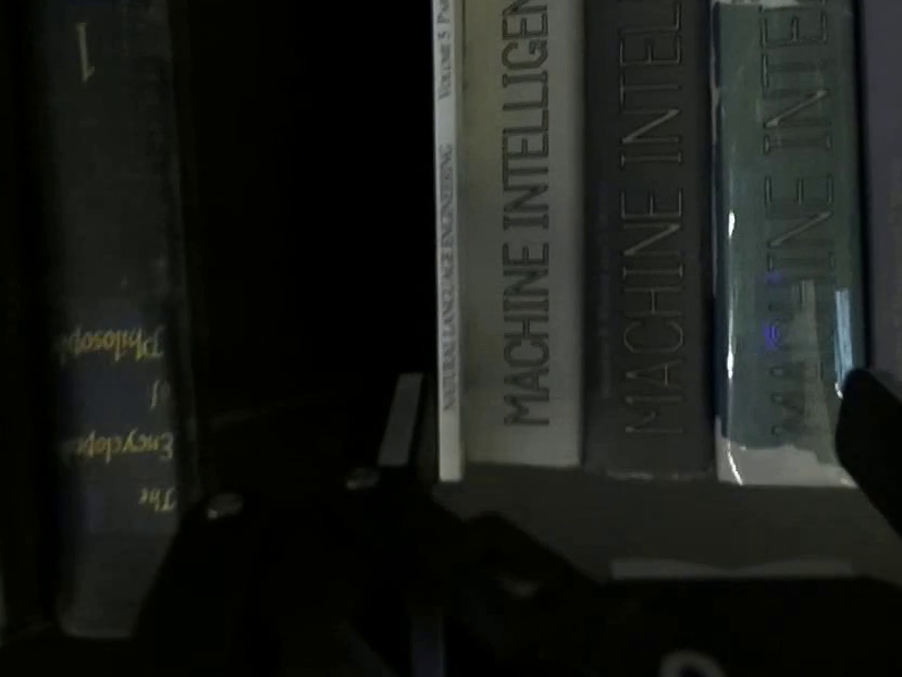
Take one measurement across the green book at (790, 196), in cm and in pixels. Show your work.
Real span ~ 3.9 cm
Endpoints: (721, 198), (859, 195)
Span in the image = sqrt((859 - 721)**2 + (198 - 195)**2) = 138 px
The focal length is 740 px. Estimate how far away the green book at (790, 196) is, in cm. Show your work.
Distance from the camera = focal length * real span / span in the image = 740 * 3.9 / 138 = 20.9 cm
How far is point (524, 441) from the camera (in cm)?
24.1
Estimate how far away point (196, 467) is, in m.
0.198
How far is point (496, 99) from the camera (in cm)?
24.5
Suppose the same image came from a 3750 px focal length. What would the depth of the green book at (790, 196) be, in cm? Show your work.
Distance from the camera = focal length * real span / span in the image = 3750 * 3.9 / 138 = 106.0 cm
